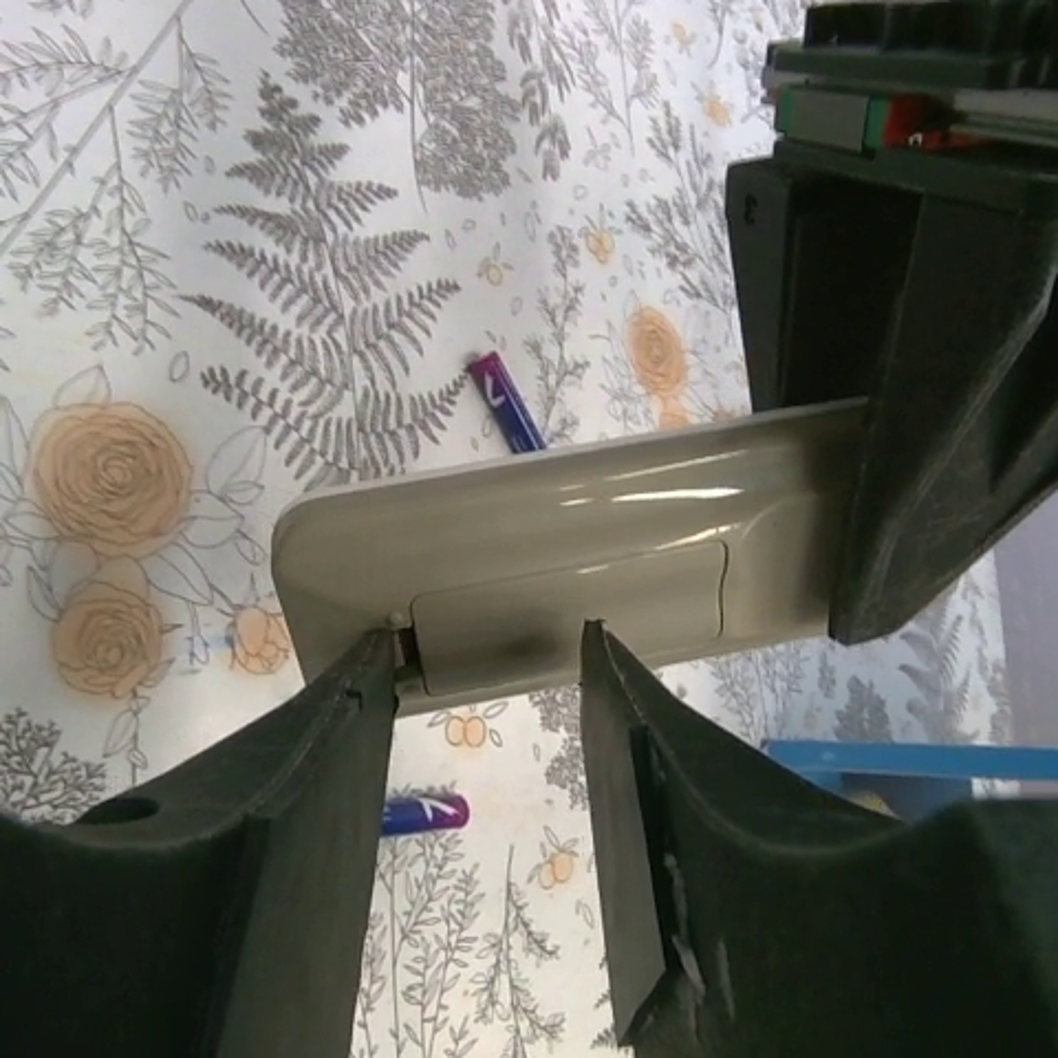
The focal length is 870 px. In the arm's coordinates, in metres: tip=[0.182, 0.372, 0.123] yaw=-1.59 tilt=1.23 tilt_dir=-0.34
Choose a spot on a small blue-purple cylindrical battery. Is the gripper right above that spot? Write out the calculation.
Small blue-purple cylindrical battery: pixel (490, 375)
Going straight down, the gripper lands at: (483, 650)
Offset right in the image ≈ 0.083 m
Offset up in the image ≈ 0.108 m
Image right, in the arm's axes = (cos(yaw), sin(yaw)) = (cos(-1.59), sin(-1.59)) = (-0.019, -1.000)
Image up, in the arm's axes = (-sin(yaw), cos(yaw)) = (1.000, -0.019)
Move = offset right · image right + offset up · image up = 0.083 · (-0.019, -1.000) + 0.108 · (1.000, -0.019) = (0.106, -0.085) m
Target = tip + move = (0.182, 0.372) + (0.106, -0.085) = (0.288, 0.287) m
Distance to move = √(0.106² + (-0.085)²) = 0.136 m
Lined up (within 0.02 m)? 0.136 ≥ 0.02, so no
